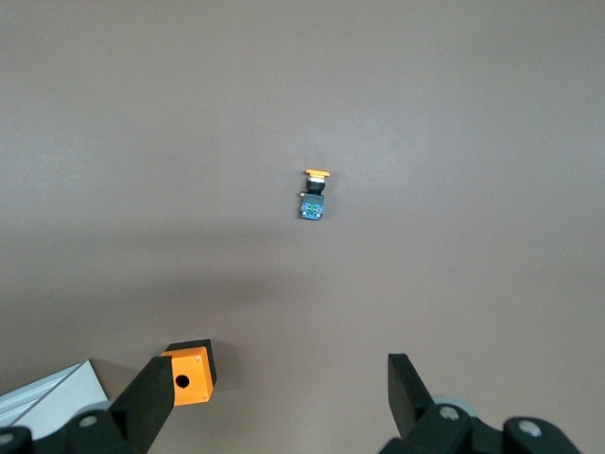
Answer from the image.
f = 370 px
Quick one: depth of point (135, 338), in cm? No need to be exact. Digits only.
62
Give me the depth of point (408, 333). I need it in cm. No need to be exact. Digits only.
63
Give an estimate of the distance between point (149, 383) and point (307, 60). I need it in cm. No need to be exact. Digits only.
55
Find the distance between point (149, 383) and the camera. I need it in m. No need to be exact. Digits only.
0.13
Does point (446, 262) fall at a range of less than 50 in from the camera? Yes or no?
yes
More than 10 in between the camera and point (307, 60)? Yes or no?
yes
